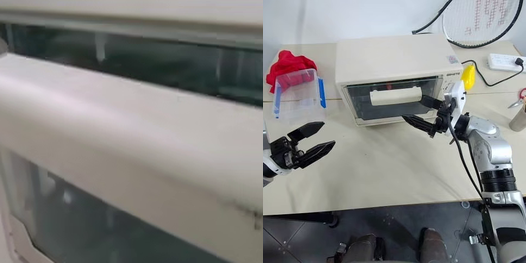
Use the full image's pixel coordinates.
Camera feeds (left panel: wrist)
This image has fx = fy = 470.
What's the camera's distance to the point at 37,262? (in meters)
About 0.257m from the camera.

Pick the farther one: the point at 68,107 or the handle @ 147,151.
The farther one is the point at 68,107.

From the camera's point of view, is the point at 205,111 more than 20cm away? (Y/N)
N.

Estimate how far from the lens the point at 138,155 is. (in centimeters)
About 10.5cm from the camera.

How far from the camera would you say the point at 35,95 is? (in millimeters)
Roughly 141mm.

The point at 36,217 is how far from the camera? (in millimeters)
257mm or so.

